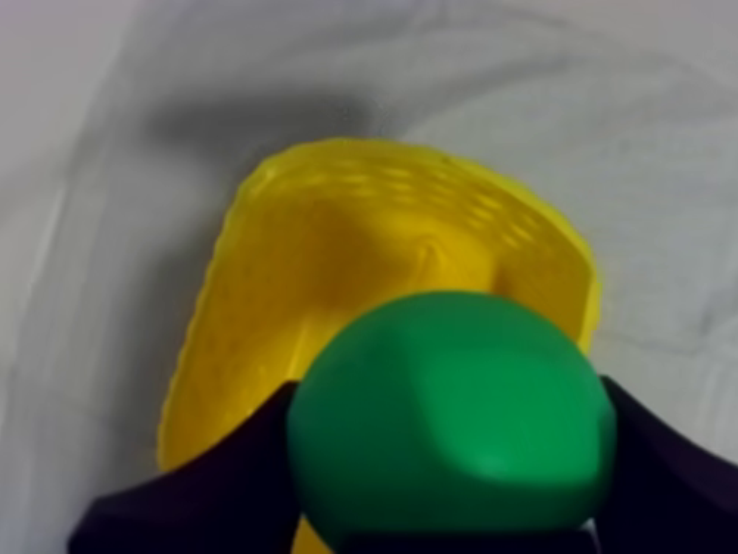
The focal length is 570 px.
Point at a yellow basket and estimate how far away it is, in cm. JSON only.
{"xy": [363, 251], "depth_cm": 38.3}
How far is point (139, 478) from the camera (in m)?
0.38
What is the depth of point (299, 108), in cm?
39.9
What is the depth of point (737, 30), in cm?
39.4
